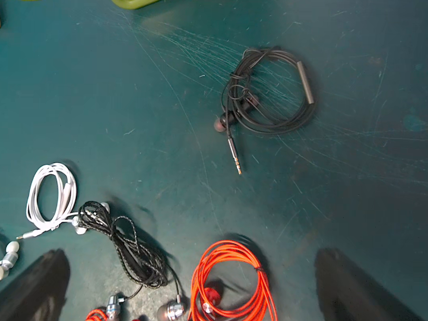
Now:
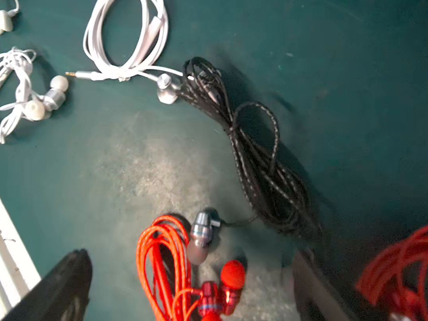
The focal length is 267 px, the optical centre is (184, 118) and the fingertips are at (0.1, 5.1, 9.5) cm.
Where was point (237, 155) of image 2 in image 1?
[118, 250]
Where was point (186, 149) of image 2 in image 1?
[98, 258]
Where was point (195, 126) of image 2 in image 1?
[101, 241]
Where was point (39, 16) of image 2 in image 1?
out of view
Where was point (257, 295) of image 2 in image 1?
out of view
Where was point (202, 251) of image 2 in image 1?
out of view
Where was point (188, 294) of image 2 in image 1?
out of view
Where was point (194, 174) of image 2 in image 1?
[105, 273]
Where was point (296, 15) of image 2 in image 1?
[138, 158]
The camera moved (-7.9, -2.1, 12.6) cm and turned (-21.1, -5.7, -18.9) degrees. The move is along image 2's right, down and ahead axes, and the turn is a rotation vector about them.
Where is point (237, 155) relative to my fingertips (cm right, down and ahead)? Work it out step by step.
Same point in image 1: (118, 250)
Lens distortion: small
Corrected for the turn = (118, 250) rotated by (21.1, 5.7, 18.9) degrees = (130, 122)
Parallax in x = 130 - 237 = -107 px
Pixels from centre = 130 - 184 = -54 px
Depth = (focal length * move right - pixels from centre * move ahead) / parallax = (267 * (-7.9) - (-54) * 12.6) / (-107) = (-2109.3 - (-680.4)) / (-107) = -1428.9 / (-107) = 13.4 cm
Right of the camera ~ 2.7 cm
Down from the camera ~ 1.7 cm
Offset = (right, down, depth) - fingertips = (2.7, 1.7, 13.4) - (0.1, 5.1, 9.5) = (2.6, -3.4, 3.9) cm
Between the fingers? no
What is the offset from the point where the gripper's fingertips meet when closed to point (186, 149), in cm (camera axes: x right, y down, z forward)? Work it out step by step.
Same point in image 1: (98, 258)
Lens distortion: small
Corrected for the turn = (98, 258) rotated by (21.1, 5.7, 18.9) degrees = (112, 122)
Parallax in x = 112 - 186 = -74 px
Pixels from centre = 112 - 184 = -72 px
Depth = (focal length * move right - pixels from centre * move ahead) / parallax = (267 * (-7.9) - (-72) * 12.6) / (-74) = (-2109.3 - (-907.2)) / (-74) = -1202.1 / (-74) = 16.2 cm
Right of the camera ~ 0.1 cm
Down from the camera ~ 1.7 cm
Offset = (right, down, depth) - fingertips = (0.1, 1.7, 16.2) - (0.1, 5.1, 9.5) = (0.0, -3.4, 6.7) cm
Between the fingers? no
